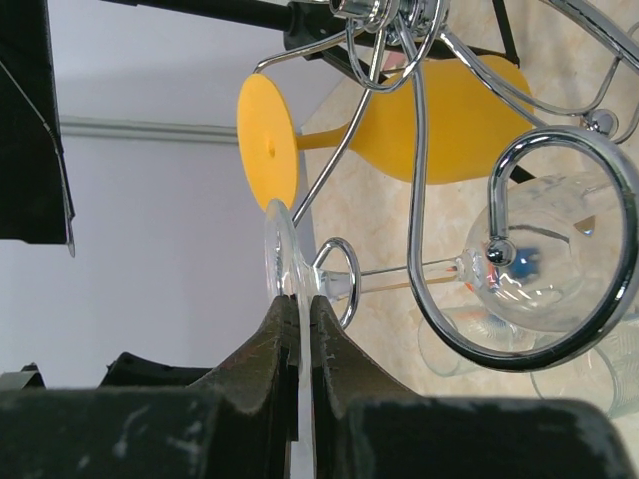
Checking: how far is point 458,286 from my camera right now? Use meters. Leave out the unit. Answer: 0.571
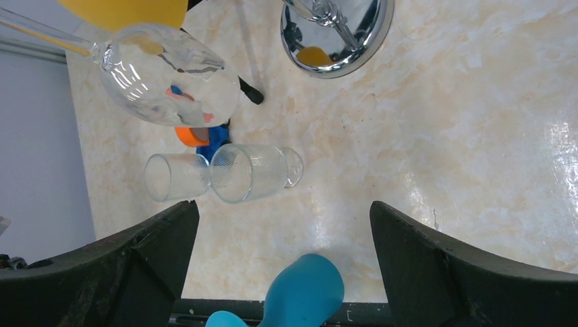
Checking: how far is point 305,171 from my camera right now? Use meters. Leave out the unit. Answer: 0.409
